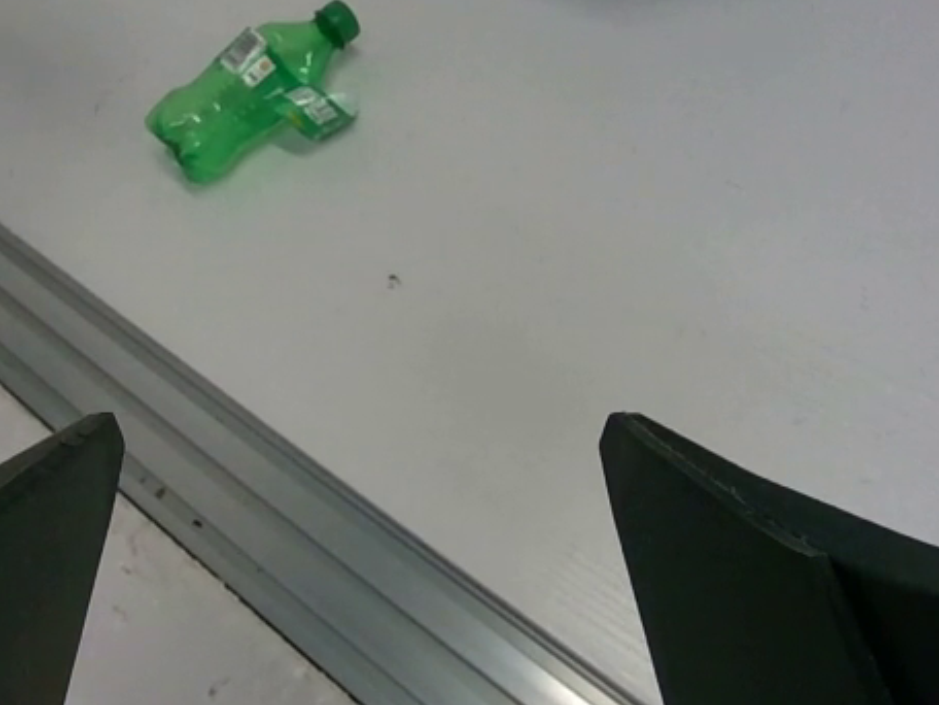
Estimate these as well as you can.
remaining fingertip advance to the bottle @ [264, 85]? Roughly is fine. Approximately 15 in.
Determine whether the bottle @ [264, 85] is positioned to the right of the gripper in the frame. no
